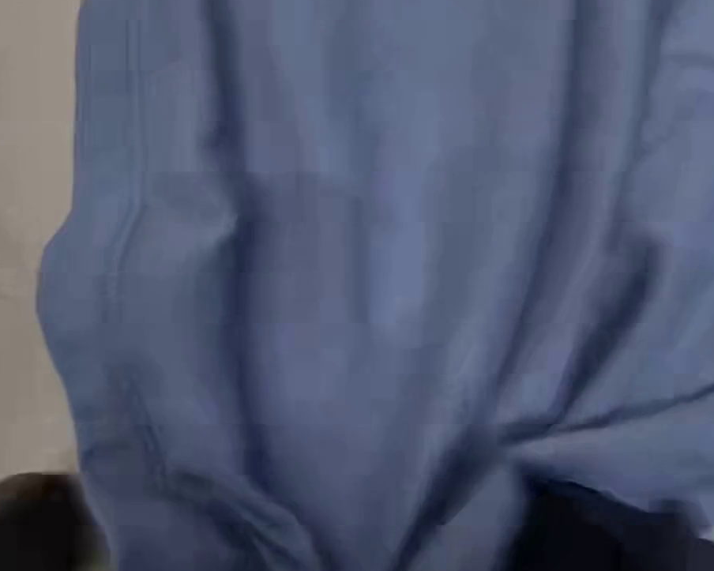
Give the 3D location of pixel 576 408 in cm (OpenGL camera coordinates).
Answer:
(5.5, -3.0, -10.2)

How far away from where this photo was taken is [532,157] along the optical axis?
0.098m

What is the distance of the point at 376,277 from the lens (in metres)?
0.097

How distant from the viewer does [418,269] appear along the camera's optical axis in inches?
3.85

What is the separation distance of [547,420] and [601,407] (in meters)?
0.016

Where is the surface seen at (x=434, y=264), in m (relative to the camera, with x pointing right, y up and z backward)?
(0.017, 0.004, -0.098)

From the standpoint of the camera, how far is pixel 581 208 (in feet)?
0.328

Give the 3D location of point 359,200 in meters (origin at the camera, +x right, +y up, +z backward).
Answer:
(0.001, 0.018, -0.095)

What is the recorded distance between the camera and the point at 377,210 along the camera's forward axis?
3.78 inches

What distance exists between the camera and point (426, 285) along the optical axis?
0.098 metres

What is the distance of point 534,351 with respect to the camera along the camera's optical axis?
100 millimetres

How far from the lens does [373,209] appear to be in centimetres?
9.6

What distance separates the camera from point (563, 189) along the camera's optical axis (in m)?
0.100
